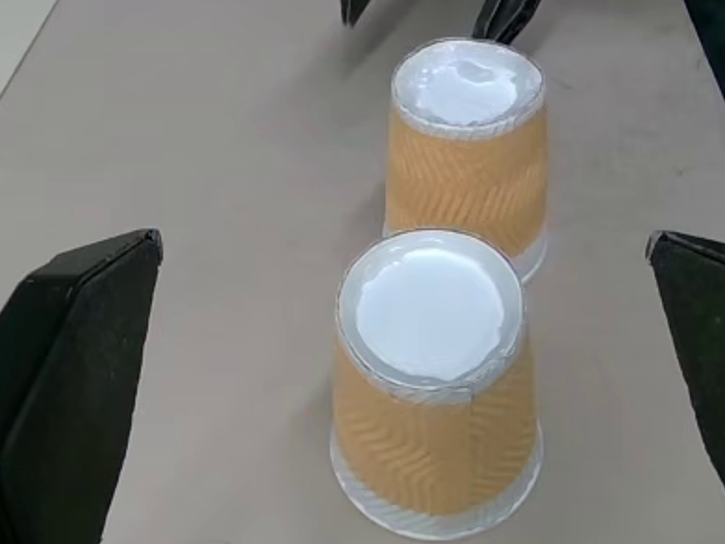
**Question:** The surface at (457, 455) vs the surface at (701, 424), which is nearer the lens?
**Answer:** the surface at (701, 424)

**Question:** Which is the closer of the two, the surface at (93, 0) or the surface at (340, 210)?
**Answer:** the surface at (340, 210)

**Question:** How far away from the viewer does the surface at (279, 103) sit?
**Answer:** around 37.3 centimeters

